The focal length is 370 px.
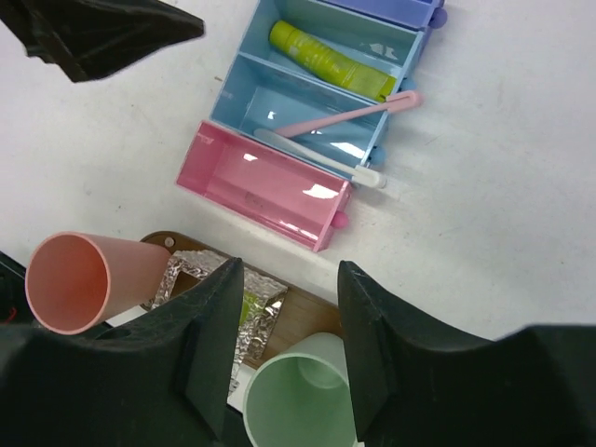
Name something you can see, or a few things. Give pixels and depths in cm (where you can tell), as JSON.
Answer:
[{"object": "clear plastic holder", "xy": [182, 279]}, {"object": "pale mint-green cup", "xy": [298, 400], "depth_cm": 34.1}]

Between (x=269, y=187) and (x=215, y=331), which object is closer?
(x=215, y=331)

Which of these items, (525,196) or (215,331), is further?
(525,196)

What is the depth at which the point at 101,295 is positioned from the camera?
0.38m

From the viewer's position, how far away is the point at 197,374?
77 mm

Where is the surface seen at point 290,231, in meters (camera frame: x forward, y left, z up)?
(0.422, 0.007, -0.010)

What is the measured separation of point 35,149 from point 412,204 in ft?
1.69

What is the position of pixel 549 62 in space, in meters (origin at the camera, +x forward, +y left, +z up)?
(0.372, -0.261, 0.164)

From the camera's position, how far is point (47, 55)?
8.11 inches

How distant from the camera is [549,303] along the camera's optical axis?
364 millimetres

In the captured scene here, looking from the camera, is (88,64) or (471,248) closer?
(88,64)

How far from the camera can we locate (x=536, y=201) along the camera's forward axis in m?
0.37

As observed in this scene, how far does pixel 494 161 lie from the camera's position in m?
0.38

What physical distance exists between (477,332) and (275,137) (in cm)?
29.9

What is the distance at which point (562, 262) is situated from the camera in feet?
1.19

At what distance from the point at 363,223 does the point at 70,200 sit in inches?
15.57

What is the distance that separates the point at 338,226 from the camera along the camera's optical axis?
0.38 m

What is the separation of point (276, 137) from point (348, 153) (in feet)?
0.27
